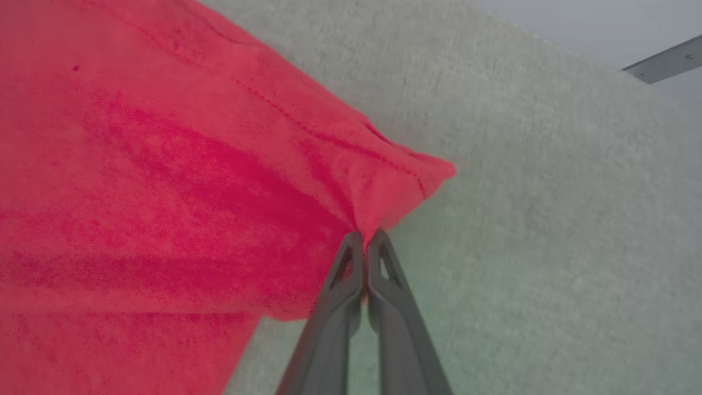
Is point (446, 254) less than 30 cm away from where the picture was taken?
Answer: Yes.
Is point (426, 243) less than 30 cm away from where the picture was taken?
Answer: Yes.
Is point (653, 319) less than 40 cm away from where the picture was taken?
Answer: Yes.
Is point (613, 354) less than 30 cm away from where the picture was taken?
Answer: Yes.
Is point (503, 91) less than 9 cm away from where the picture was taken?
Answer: No.
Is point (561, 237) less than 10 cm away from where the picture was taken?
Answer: No.
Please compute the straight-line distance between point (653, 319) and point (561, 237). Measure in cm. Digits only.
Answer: 8.0
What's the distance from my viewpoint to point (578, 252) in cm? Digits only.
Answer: 17.2
